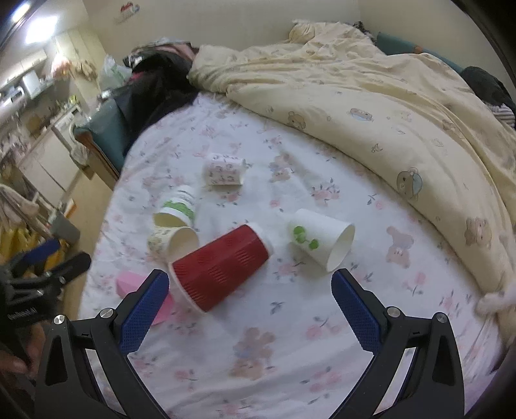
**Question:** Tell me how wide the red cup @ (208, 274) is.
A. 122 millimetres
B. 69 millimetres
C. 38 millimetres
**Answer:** B

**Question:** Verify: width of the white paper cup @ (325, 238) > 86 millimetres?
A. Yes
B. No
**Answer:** B

